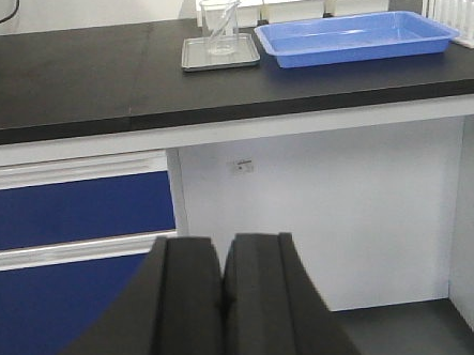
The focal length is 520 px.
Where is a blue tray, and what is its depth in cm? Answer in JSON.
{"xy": [380, 44], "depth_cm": 87.3}
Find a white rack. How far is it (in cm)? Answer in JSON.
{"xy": [473, 4], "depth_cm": 93.1}
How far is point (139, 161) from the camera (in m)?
0.805
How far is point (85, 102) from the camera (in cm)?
83.4
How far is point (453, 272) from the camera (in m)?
1.353
